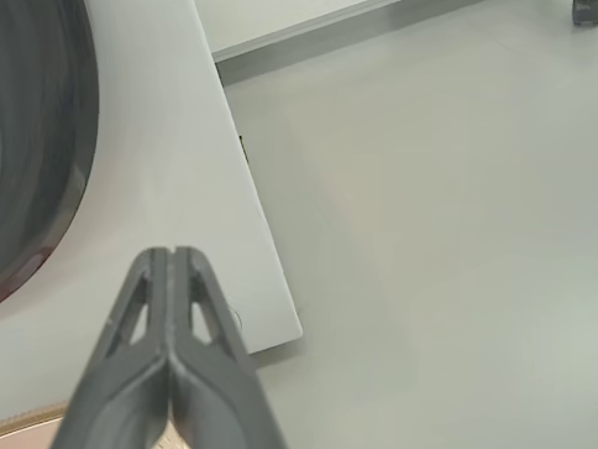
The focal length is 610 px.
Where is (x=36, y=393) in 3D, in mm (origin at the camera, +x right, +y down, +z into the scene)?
(-256, 166, 561)

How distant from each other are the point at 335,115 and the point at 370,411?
51.5 cm

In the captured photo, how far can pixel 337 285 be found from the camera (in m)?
0.69

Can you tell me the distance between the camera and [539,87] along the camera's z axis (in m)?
0.89

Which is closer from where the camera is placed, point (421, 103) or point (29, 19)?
point (29, 19)

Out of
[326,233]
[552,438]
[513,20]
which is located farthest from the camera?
[513,20]

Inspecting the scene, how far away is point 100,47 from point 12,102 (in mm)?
68

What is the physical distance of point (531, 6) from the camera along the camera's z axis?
3.483 feet

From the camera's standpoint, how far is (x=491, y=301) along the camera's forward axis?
634 mm

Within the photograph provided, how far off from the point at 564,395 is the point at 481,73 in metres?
0.55

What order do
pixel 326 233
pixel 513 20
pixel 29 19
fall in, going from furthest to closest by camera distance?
pixel 513 20 → pixel 326 233 → pixel 29 19

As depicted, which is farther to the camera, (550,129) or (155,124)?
(550,129)

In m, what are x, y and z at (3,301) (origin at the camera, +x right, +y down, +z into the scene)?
(-0.250, 0.065, 0.485)

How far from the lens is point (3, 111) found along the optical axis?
1.252ft

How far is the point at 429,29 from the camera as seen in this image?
1093 mm

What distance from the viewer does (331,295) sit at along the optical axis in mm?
684

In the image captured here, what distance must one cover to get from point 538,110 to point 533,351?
38.7 cm

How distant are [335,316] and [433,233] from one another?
0.15m

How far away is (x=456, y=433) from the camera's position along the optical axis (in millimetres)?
537

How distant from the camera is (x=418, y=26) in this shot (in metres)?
1.11

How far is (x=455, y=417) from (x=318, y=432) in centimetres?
11.9

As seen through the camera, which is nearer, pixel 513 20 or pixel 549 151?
pixel 549 151

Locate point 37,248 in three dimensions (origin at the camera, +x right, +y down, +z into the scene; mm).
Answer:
(-195, 17, 435)
